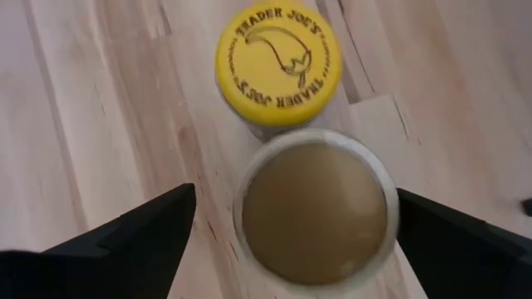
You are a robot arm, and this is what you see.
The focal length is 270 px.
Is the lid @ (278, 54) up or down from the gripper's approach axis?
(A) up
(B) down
A
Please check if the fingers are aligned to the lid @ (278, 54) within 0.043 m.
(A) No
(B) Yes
A
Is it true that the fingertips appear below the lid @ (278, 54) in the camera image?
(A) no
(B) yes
B
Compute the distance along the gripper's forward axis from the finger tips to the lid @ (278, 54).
0.8 cm
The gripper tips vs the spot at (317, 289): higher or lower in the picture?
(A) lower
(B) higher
B
